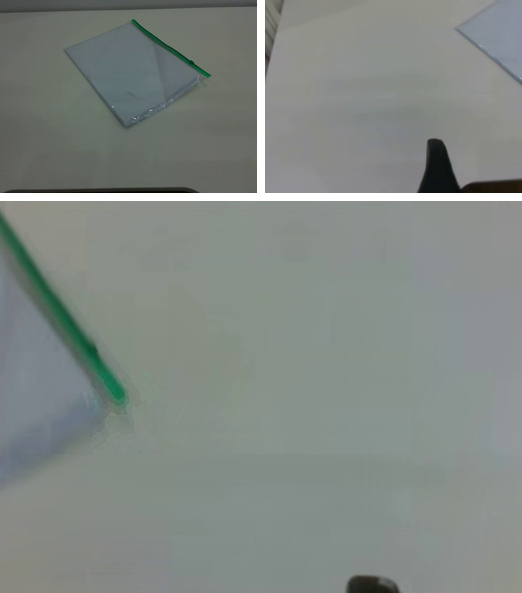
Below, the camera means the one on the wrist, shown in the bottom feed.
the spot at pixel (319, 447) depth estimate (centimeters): 56.5
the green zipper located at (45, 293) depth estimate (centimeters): 64.4
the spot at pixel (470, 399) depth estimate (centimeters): 59.4
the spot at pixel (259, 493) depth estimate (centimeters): 54.1
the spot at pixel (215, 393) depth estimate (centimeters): 59.2
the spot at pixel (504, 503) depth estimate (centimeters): 54.2
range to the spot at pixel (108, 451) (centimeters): 55.8
